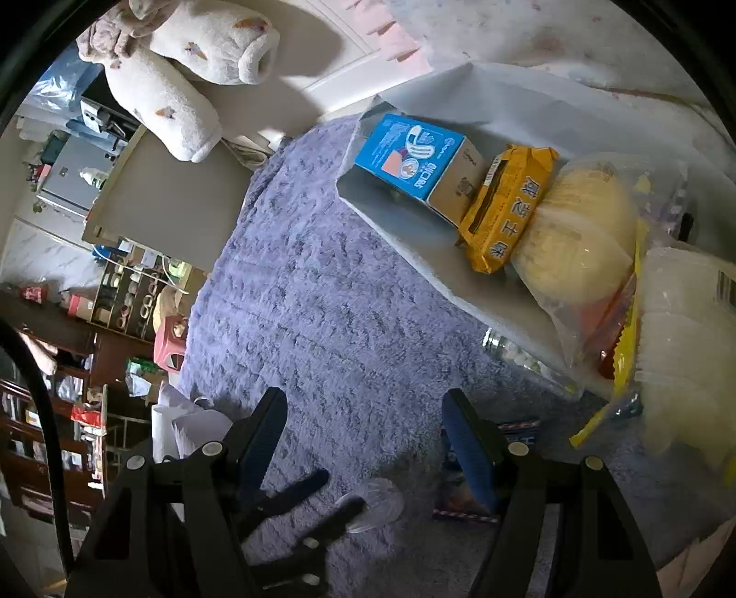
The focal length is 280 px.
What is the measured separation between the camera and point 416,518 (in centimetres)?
19.3

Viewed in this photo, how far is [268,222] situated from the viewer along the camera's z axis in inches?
18.26

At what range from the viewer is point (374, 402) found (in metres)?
0.258

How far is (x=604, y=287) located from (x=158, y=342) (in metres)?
1.746

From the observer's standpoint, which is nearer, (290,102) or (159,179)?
(290,102)

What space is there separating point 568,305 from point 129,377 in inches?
98.49

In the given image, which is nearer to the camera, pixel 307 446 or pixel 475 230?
pixel 475 230

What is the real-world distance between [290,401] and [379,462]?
146mm

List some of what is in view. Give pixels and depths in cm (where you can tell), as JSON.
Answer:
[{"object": "clear jar", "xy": [525, 359]}, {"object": "pale headboard", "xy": [175, 202], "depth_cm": 55.3}, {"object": "shaggy lavender-grey blanket", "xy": [321, 294], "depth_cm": 34.2}, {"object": "blue box", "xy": [407, 153], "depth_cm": 18.7}, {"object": "yellow snack packet", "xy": [506, 207], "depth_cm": 13.9}, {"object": "pink stool", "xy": [169, 345], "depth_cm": 124.5}]

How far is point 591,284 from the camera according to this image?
3.59 inches

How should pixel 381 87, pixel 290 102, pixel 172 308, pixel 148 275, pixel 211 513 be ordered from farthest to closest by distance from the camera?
pixel 148 275, pixel 172 308, pixel 290 102, pixel 381 87, pixel 211 513

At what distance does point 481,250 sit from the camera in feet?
0.520

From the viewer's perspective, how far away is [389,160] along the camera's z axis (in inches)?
7.87

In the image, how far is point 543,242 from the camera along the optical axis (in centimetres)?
12.3

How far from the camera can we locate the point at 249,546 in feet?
0.985

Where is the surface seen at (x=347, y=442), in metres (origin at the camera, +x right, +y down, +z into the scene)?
(-0.017, 0.120, 0.263)

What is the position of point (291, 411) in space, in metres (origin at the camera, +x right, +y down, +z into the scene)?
(-0.087, 0.110, 0.323)

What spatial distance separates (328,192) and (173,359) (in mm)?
1424
